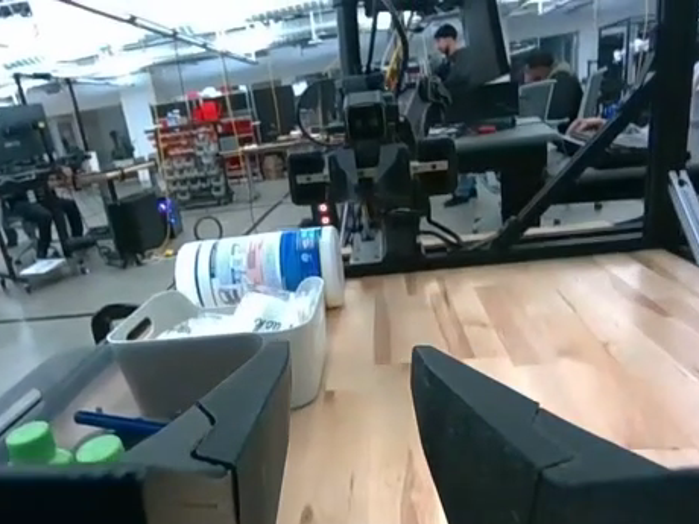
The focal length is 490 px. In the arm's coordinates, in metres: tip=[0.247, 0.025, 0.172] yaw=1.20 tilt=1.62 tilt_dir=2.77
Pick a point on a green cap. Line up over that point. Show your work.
Green cap: at (101, 450)
Going straight down, the gripper lands: below the picture
Offset right in the picture ≈ -0.125 m
Offset up in the picture ≈ 0.105 m
Picture right, in the arm's axes = (cos(yaw), sin(yaw)) = (cos(1.20), sin(1.20)) = (0.362, 0.932)
Picture up, in the arm's axes = (-sin(yaw), cos(yaw)) = (-0.932, 0.362)
Move = offset right * picture right + offset up * picture up = -0.125 * (0.362, 0.932) + 0.105 * (-0.932, 0.362) = (-0.143, -0.078) m
New position = tip + move = (0.247, 0.025) + (-0.143, -0.078) = (0.104, -0.053) m
Distance to move = sqrt((-0.143)^2 + (-0.078)^2) = 0.163 m
Lined up to begin with (within 0.02 m)? 0.163 >= 0.02, so no
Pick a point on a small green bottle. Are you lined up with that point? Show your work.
Small green bottle: at (31, 441)
Going straight down, the gripper lands: below the picture
Offset right in the picture ≈ -0.169 m
Offset up in the picture ≈ 0.121 m
Picture right, in the arm's axes = (cos(yaw), sin(yaw)) = (cos(1.20), sin(1.20)) = (0.362, 0.932)
Picture up, in the arm's axes = (-sin(yaw), cos(yaw)) = (-0.932, 0.362)
Move = offset right * picture right + offset up * picture up = -0.169 * (0.362, 0.932) + 0.121 * (-0.932, 0.362) = (-0.174, -0.114) m
New position = tip + move = (0.247, 0.025) + (-0.174, -0.114) = (0.073, -0.089) m
Distance to move = sqrt((-0.174)^2 + (-0.114)^2) = 0.208 m
Lined up (within 0.02 m)? 0.208 >= 0.02, so no
